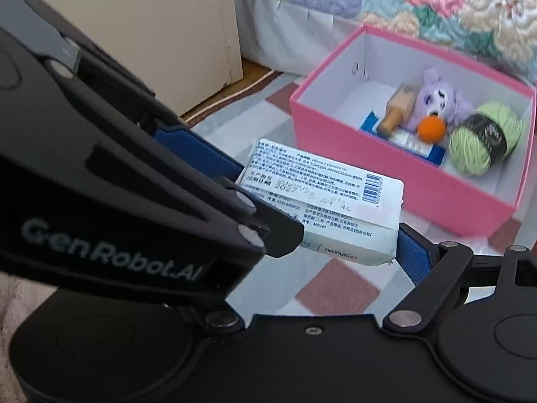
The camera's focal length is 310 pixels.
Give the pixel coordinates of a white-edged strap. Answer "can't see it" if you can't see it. can't see it
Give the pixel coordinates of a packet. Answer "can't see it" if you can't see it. (325, 203)
